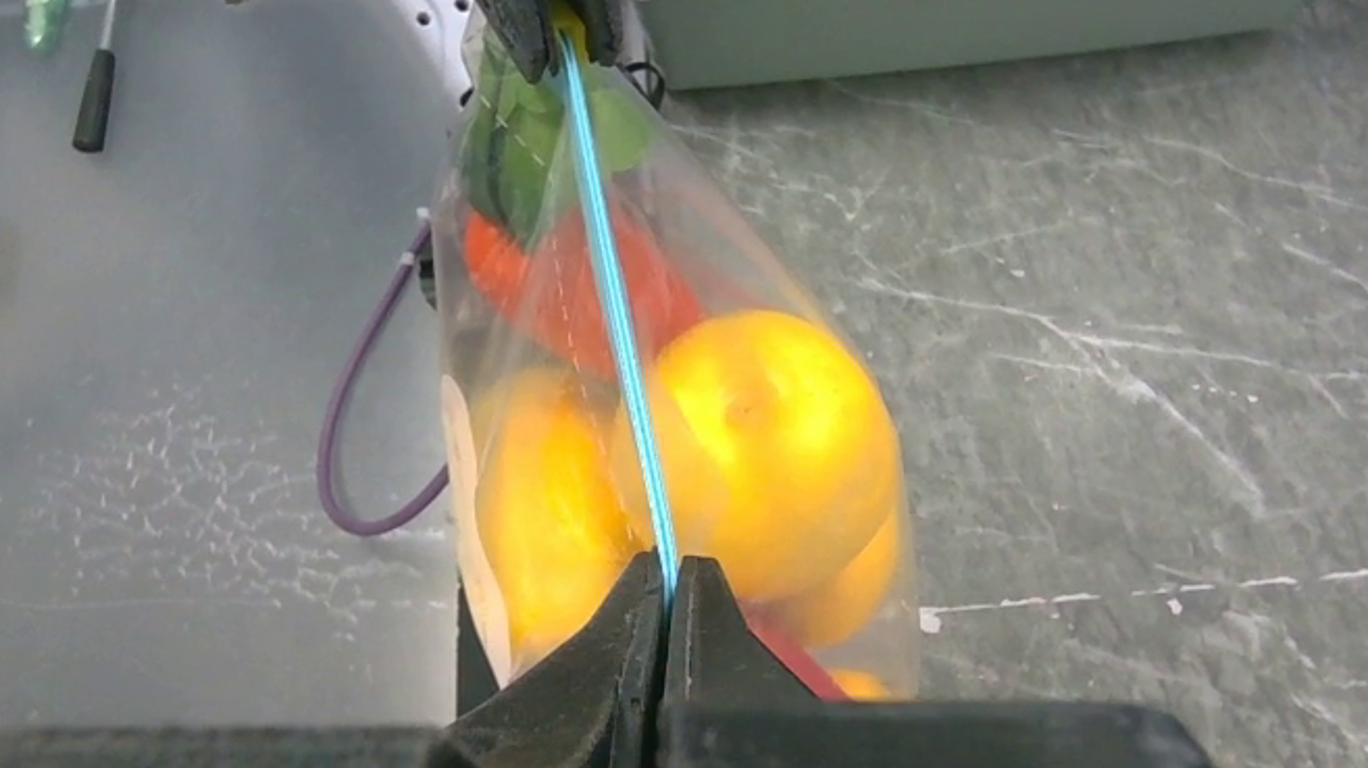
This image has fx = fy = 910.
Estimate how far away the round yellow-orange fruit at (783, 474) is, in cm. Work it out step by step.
Real size ≈ 7.3 cm
Edge pixels: (749, 312), (808, 588)
Size in pixels = √((808 - 749)² + (588 - 312)²) = 282 px
Distance from the camera = focal length · real size / size in pixels = 910 · 7.3 / 282 = 23.6 cm
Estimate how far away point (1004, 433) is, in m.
0.498
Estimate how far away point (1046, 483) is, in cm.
48.7
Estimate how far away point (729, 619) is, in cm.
11.1
